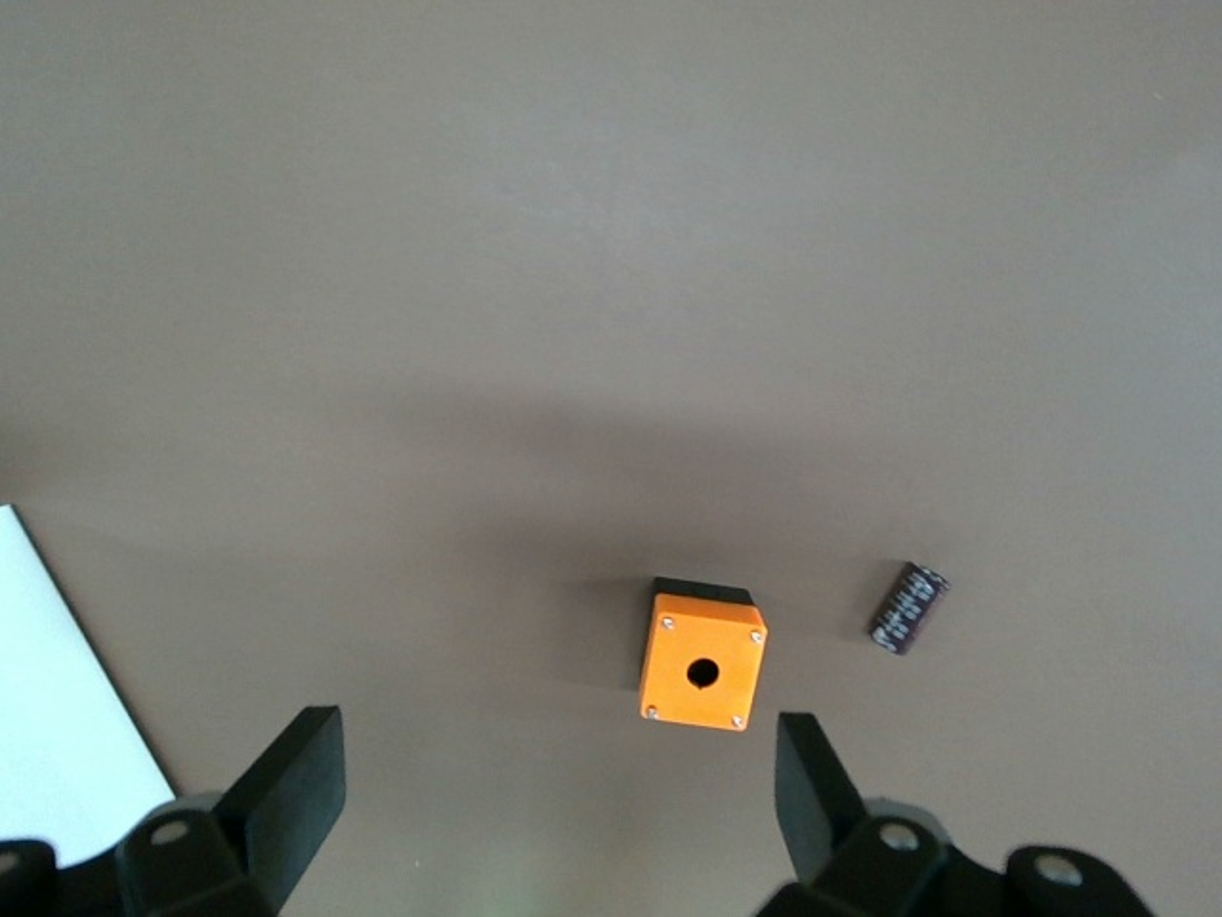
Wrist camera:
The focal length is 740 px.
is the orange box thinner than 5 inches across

yes

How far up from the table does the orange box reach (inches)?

It's 2.5 inches tall.

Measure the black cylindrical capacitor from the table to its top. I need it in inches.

Its top is 1.1 inches up.

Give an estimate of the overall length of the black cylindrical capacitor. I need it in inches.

About 2.6 inches.

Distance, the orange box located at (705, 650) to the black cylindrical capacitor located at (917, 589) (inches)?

Looks like 6.3 inches.

